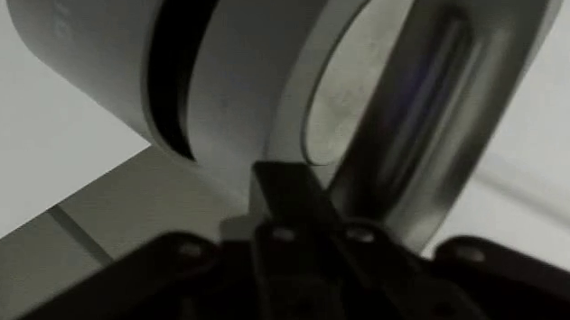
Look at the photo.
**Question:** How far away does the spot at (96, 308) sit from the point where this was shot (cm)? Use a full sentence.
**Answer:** The distance between the lens and the spot at (96, 308) is 10.0 cm.

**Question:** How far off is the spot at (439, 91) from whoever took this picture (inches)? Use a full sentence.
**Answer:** Measured from the camera, the spot at (439, 91) is 6.1 in away.

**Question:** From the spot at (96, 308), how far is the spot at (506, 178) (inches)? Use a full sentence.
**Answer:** The segment joining the spot at (96, 308) and the spot at (506, 178) has a length of 26.9 in.

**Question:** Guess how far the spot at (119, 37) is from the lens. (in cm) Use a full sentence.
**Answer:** The estimated depth of the spot at (119, 37) from the camera is 19.5 cm.

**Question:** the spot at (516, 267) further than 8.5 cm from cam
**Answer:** yes

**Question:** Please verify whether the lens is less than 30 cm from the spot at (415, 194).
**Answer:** yes

